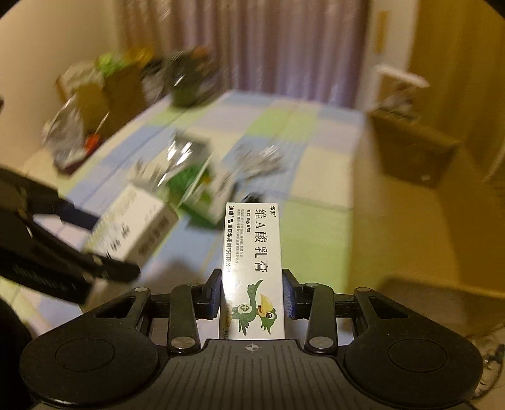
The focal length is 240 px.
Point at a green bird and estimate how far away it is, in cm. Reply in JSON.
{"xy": [247, 311], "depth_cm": 12.0}
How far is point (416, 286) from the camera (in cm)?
14.3
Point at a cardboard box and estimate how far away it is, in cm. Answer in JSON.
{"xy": [410, 148], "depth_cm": 36.4}
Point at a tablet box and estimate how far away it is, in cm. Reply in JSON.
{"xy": [136, 230], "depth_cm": 18.1}
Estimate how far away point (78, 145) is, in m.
0.95
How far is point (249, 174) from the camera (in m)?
0.42
